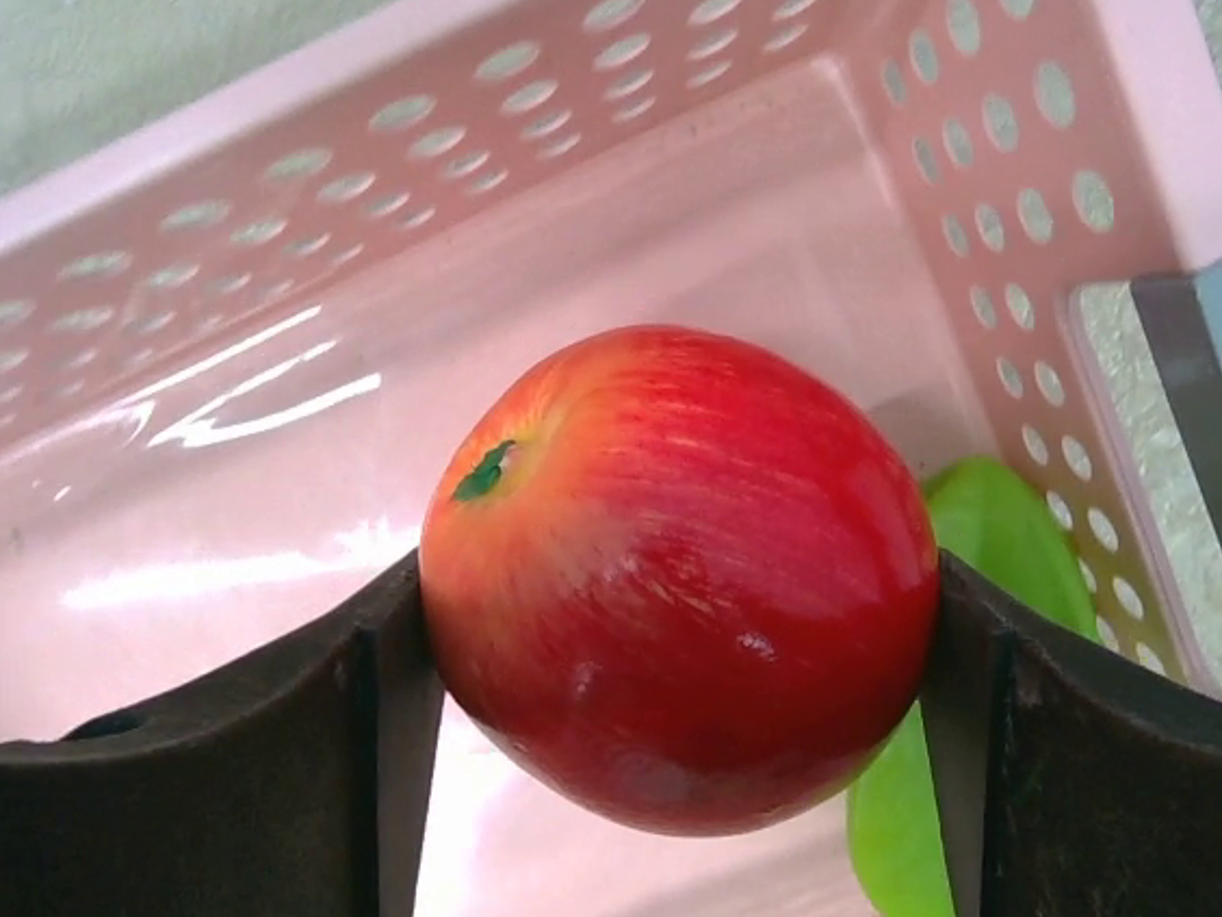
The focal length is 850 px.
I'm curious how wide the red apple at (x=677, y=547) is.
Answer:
About 7.1 centimeters.
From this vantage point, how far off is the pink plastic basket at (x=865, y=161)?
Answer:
About 17.3 centimeters.
